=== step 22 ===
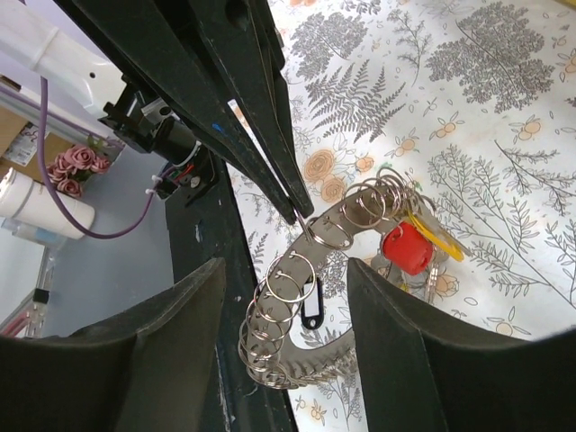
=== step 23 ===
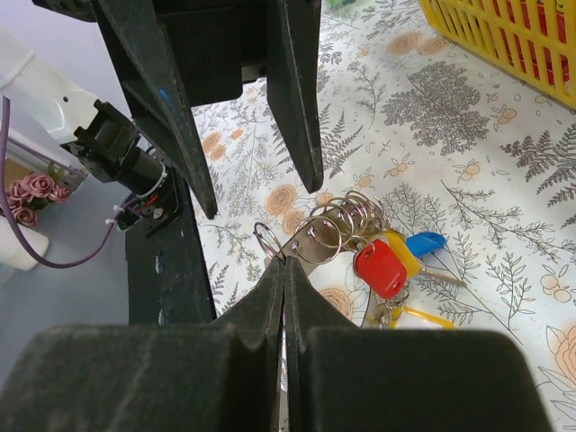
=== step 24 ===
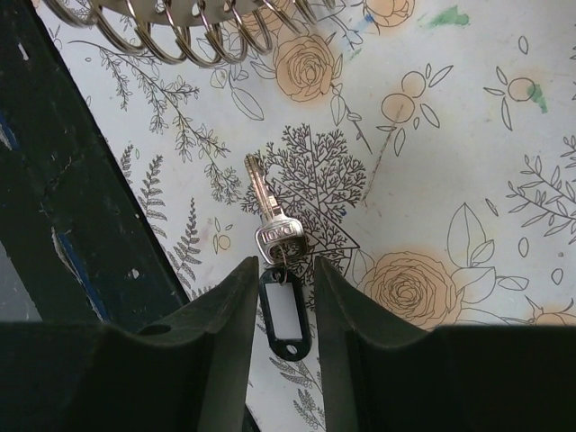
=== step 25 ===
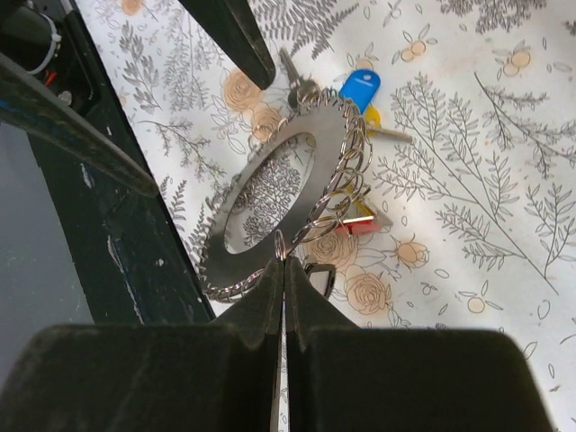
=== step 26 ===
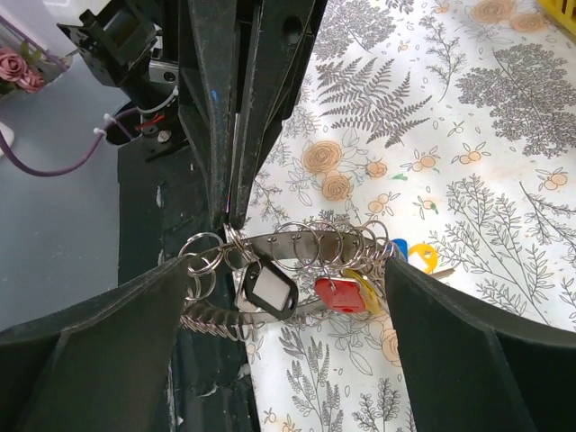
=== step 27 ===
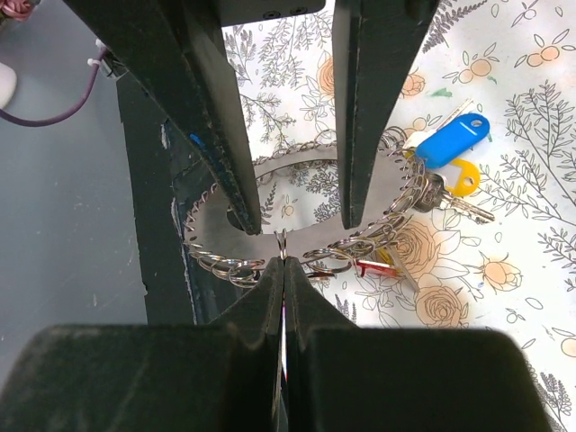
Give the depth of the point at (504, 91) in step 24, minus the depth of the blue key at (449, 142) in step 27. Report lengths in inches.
-3.5 inches
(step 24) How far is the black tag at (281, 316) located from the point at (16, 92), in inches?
Roughly 8.4 inches
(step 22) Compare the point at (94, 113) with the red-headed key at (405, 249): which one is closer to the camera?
The red-headed key at (405, 249)
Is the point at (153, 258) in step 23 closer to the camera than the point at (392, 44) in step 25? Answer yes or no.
No
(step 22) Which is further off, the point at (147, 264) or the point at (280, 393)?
The point at (147, 264)
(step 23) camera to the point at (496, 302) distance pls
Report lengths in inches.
Roughly 9.0 inches
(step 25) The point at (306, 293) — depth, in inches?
Roughly 4.0 inches
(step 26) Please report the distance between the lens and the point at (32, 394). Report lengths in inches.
Roughly 2.4 inches
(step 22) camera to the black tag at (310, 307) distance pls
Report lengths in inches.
Roughly 12.2 inches
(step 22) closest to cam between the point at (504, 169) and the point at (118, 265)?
The point at (504, 169)
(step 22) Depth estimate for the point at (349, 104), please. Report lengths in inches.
Roughly 15.4 inches
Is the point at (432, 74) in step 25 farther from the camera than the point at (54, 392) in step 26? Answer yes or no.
Yes
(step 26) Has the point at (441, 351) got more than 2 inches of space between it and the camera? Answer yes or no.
Yes
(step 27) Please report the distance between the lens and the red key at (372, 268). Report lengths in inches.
Roughly 9.1 inches
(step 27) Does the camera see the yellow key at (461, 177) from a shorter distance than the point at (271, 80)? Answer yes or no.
Yes
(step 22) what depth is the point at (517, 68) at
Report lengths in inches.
Roughly 11.2 inches
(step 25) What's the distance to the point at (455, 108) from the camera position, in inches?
Roughly 8.7 inches
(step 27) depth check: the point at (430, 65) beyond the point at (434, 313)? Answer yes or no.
Yes
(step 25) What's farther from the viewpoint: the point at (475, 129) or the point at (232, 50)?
The point at (475, 129)
